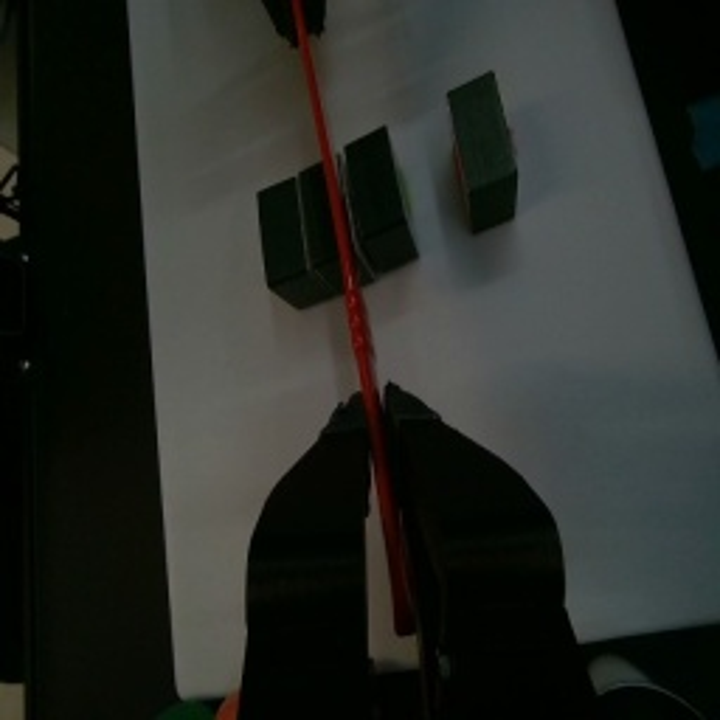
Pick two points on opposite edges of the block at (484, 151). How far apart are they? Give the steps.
Actual size ≈ 2.1 cm
Edge pixels: (458, 157), (510, 147)
Apparent size = √((510 - 458)² + (157 - 147)²) = 53 px
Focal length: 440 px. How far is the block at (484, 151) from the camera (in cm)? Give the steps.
Depth = focal length × actual size / apparent size = 440 × 2.1 / 53 = 17.4 cm
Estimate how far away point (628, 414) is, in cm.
18.3
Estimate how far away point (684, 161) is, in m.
0.188
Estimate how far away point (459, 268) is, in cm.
21.3
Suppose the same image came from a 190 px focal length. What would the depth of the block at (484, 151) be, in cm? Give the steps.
Depth = focal length × actual size / apparent size = 190 × 2.1 / 53 = 7.5 cm
